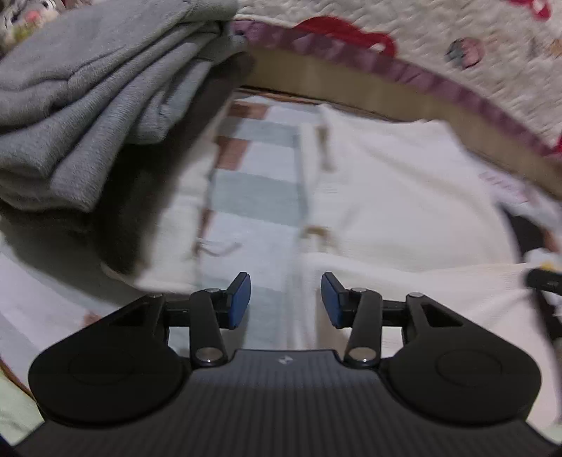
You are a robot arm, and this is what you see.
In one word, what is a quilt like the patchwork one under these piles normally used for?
Warmth
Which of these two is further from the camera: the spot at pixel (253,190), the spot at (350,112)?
spot at (350,112)
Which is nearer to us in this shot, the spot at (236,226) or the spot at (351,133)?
spot at (236,226)
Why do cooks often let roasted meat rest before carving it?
Resting helps the meat hold on to its juices when it's cut.
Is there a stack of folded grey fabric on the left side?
Yes, there is
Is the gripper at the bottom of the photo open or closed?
It's open
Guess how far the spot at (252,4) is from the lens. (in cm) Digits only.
31.3
